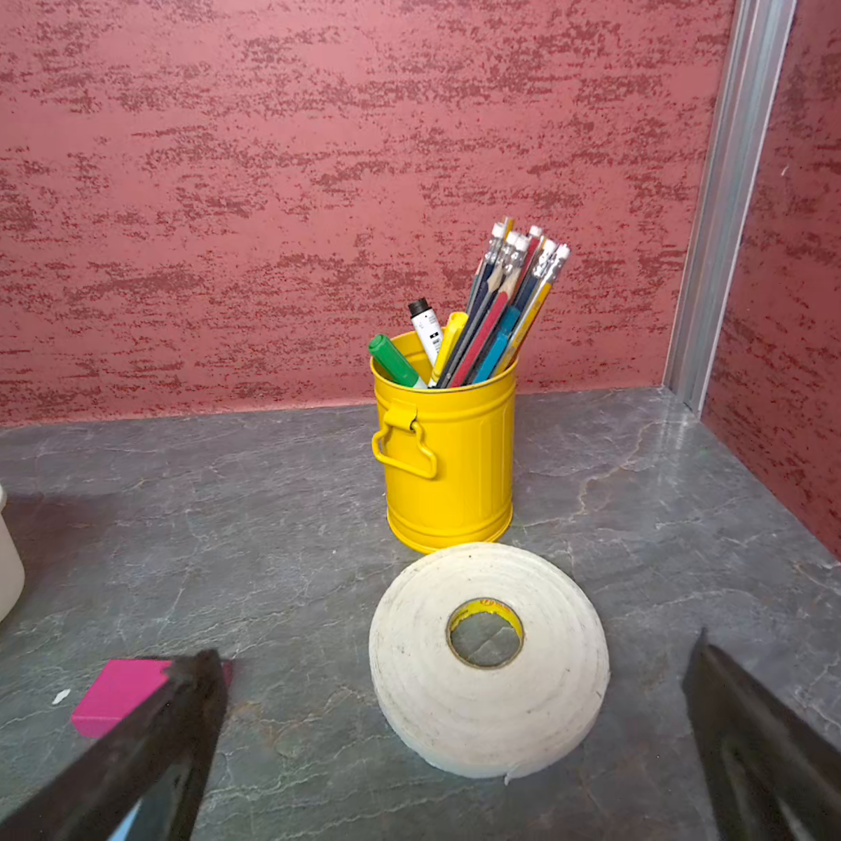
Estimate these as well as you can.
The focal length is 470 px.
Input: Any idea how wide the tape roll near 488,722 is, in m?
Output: 0.119 m
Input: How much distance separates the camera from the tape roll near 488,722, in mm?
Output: 212 mm
